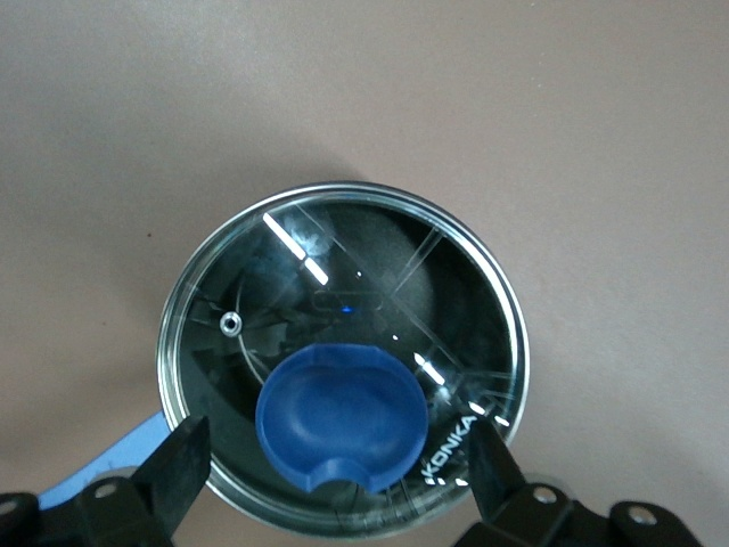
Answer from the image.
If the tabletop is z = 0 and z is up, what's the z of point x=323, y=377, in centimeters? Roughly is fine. 12 centimetres
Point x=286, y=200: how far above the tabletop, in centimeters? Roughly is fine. 8 centimetres
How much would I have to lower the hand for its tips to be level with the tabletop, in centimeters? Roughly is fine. 12 centimetres
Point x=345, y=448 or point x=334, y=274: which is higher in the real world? point x=345, y=448
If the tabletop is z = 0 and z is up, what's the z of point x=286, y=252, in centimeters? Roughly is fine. 6 centimetres
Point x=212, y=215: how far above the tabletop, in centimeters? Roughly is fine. 0 centimetres
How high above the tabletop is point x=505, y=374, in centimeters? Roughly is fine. 7 centimetres
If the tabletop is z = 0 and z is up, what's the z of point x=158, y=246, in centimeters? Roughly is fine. 0 centimetres
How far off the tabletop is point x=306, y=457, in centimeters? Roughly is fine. 12 centimetres
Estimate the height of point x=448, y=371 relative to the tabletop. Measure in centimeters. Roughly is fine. 6 centimetres
